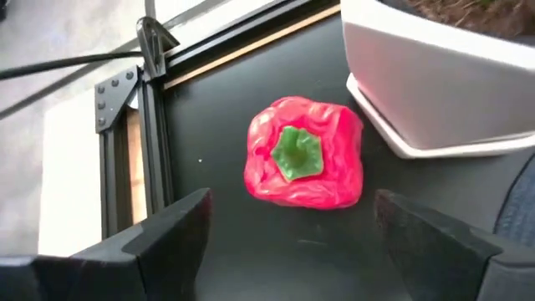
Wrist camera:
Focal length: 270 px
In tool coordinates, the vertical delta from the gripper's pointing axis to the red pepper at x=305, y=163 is 0.1 centimeters up.
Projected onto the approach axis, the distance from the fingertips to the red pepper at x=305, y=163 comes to 3.7 centimeters.
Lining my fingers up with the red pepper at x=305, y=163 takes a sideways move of 0.9 centimeters right.
